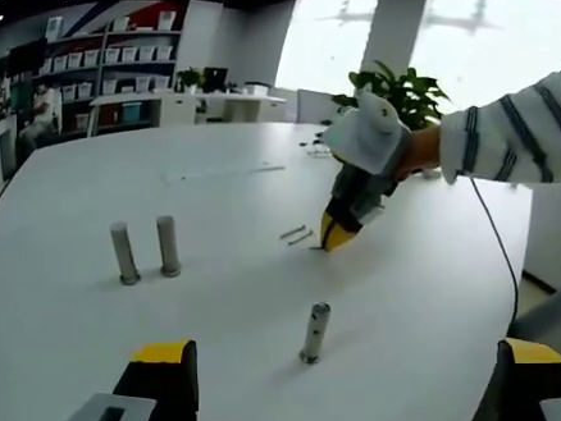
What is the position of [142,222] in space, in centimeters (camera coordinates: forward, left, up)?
(37.4, 21.1, -1.4)

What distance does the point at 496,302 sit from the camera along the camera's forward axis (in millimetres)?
275

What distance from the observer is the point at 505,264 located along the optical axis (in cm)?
36.9

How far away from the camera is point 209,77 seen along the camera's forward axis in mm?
3341

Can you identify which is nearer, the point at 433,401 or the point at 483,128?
the point at 433,401

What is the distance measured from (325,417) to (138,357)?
15.0cm

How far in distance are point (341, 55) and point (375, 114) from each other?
3499 mm

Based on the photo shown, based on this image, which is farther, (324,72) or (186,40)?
(186,40)

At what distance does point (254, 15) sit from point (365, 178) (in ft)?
19.034

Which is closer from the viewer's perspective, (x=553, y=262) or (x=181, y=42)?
(x=553, y=262)

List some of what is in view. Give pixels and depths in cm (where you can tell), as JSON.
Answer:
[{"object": "dark-and-white striped sleeve", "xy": [556, 132], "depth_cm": 15.2}, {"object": "black cable", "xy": [502, 248]}]

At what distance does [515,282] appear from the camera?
1.017 feet

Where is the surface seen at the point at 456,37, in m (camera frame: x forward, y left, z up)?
(1.799, -1.549, 1.727)

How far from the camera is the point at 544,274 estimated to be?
1.418 metres

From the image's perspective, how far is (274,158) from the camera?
2.435 ft

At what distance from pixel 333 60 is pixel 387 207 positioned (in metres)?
3.357

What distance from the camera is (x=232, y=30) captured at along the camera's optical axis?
15.362ft

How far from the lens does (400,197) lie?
595 millimetres
